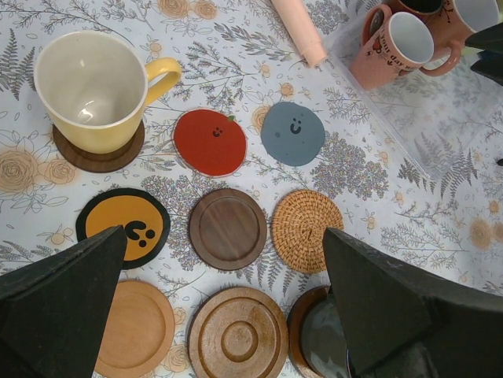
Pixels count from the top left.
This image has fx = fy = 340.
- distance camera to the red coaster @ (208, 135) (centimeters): 38.9
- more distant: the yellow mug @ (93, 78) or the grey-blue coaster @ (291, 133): grey-blue coaster
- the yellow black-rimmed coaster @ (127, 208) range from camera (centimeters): 34.7
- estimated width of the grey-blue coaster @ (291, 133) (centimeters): 8.1
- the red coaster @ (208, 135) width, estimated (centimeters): 8.6
